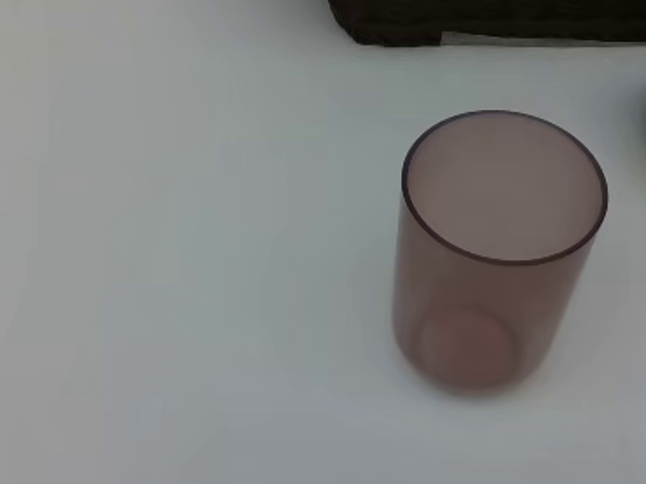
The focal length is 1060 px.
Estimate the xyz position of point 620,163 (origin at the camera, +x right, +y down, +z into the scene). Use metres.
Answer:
(0.136, -0.036, 0.485)

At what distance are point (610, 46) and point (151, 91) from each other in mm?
228

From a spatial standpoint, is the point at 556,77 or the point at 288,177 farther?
the point at 556,77

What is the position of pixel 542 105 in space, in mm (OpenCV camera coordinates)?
(105, -65, 508)

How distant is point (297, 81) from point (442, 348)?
0.190 metres

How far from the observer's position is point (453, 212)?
1.202ft

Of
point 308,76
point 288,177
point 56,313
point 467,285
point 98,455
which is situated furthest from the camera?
point 308,76

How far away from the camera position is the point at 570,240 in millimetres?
349

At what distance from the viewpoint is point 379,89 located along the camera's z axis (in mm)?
514

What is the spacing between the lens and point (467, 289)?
33.9 cm

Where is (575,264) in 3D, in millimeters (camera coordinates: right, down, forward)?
(80, 7, 336)

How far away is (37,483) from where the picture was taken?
381mm

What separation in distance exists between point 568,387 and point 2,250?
0.239m

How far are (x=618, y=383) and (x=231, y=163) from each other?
0.639ft

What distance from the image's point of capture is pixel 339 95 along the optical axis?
512 mm

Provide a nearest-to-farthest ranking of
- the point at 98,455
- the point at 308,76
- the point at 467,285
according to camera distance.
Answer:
the point at 467,285
the point at 98,455
the point at 308,76

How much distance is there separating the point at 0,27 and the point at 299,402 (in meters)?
0.264

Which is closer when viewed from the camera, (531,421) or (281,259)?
(531,421)

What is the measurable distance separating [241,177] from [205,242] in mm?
40

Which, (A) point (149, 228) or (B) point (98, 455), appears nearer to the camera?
(B) point (98, 455)

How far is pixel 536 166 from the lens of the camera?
36.2cm

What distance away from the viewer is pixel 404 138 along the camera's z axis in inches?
19.44

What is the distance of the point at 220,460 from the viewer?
0.388 m
